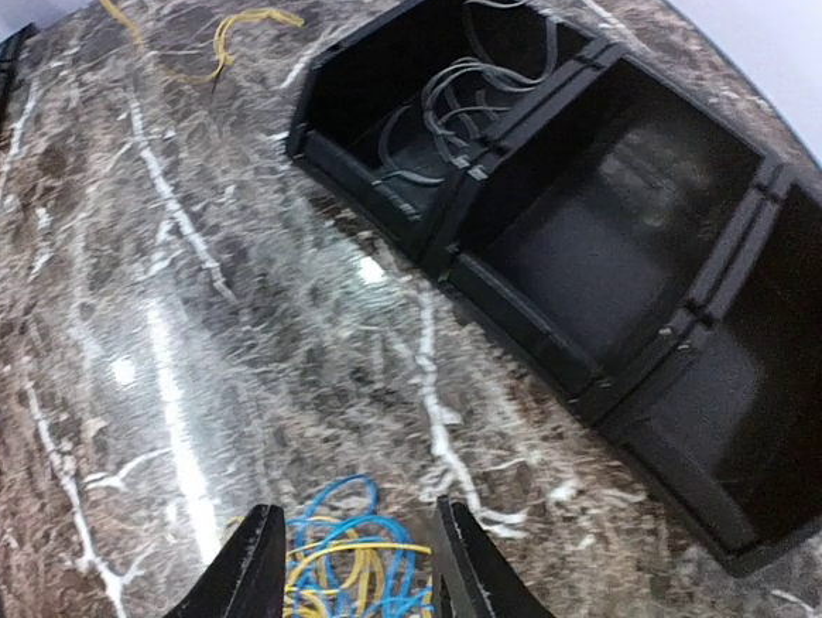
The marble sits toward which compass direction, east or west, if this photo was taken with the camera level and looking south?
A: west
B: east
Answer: B
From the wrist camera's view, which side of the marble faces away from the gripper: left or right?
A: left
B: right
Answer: A
